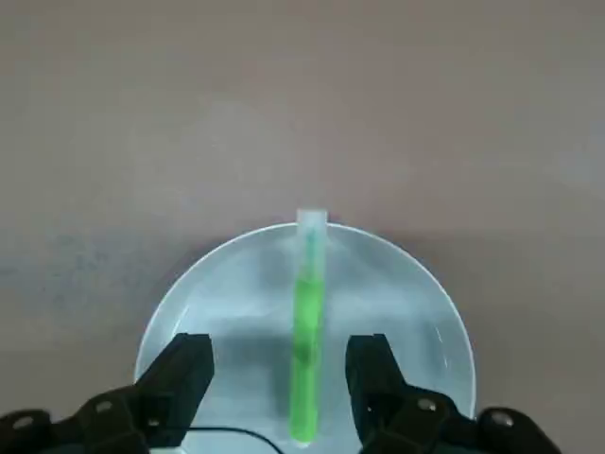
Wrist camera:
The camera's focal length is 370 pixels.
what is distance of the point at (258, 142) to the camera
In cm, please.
21.0 centimeters
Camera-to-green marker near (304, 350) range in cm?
20.0 centimeters
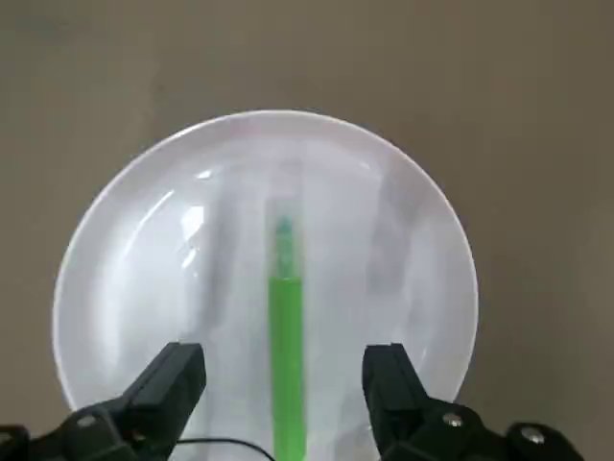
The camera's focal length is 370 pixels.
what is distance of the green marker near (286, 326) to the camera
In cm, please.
17.4 centimeters
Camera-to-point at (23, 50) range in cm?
15.0 centimeters
